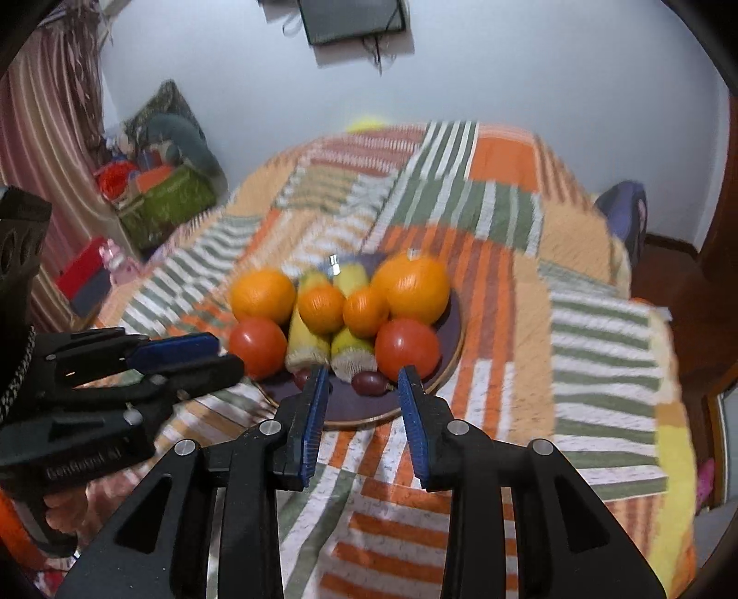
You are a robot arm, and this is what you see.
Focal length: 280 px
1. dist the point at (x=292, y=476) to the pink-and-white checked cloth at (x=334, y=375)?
no pink-and-white checked cloth in view
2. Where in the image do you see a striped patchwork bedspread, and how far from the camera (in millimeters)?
(x=508, y=221), 313 millimeters
